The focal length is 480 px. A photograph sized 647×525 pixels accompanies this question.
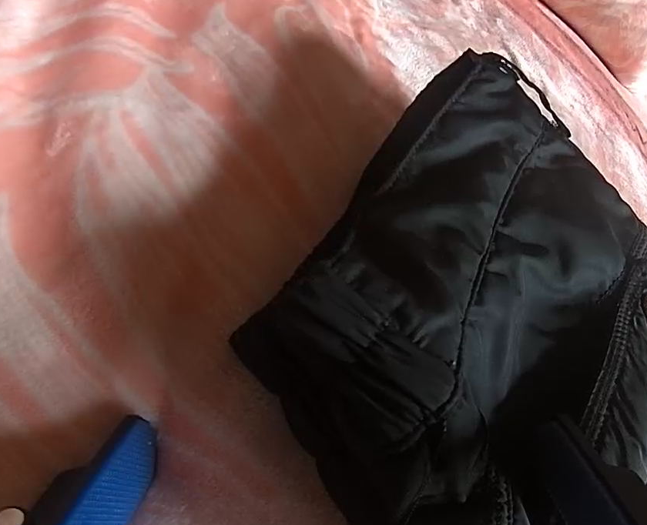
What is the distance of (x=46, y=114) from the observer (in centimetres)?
12.0

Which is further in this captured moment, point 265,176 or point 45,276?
point 265,176

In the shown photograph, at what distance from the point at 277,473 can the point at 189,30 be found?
15.7cm

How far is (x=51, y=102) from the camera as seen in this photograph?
0.402ft

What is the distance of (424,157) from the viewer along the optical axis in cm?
13.2

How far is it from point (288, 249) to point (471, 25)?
0.865 feet

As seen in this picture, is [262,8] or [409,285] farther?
[262,8]

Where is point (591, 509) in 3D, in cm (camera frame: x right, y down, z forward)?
(5.4, 4.9, 7.5)

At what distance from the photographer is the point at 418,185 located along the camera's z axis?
0.411 feet

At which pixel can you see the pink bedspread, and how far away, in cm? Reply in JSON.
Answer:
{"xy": [1, 106], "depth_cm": 11.4}

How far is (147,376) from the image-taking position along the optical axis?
102 mm

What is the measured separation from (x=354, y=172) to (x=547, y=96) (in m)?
0.220

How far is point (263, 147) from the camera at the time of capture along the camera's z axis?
152 mm

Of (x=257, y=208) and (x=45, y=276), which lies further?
(x=257, y=208)

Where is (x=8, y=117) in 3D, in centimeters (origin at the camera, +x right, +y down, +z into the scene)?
(-9.4, -4.4, 11.3)

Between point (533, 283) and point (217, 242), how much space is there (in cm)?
9.0

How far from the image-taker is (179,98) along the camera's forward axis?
0.479ft

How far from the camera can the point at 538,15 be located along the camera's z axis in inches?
17.00
